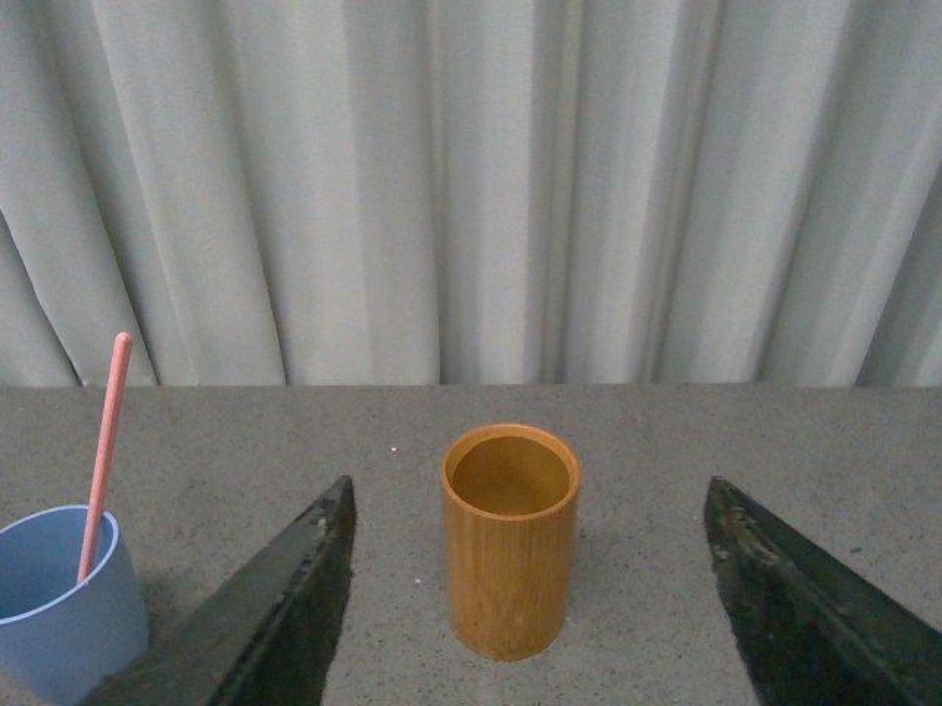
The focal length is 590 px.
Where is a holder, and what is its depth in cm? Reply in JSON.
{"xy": [510, 539], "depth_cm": 30.9}
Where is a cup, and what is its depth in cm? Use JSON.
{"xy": [68, 603], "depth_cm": 29.1}
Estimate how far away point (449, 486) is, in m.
0.322
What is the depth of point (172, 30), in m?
0.454
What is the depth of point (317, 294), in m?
0.597
